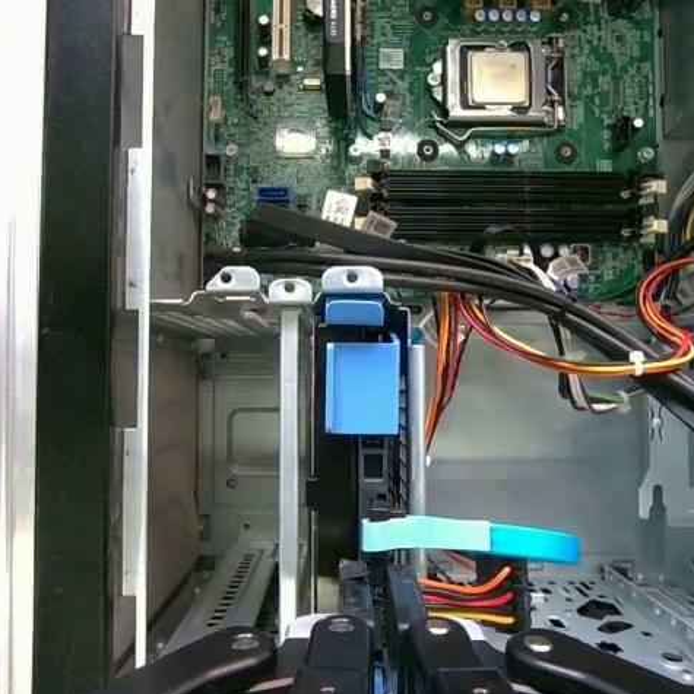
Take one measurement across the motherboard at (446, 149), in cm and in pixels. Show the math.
Real span ≈ 24.3 cm
Edge pixels: (205, 149), (656, 149)
Apparent span = 656 - 205 = 451 px
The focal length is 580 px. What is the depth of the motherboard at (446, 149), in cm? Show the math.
Distance = focal length × real span / apparent span = 580 × 24.3 / 451 = 31.3 cm
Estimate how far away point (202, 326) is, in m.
0.253
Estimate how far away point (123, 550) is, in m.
0.152
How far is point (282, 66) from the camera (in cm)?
30.6
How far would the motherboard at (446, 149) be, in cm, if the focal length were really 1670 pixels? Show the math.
Distance = focal length × real span / apparent span = 1670 × 24.3 / 451 = 90.0 cm
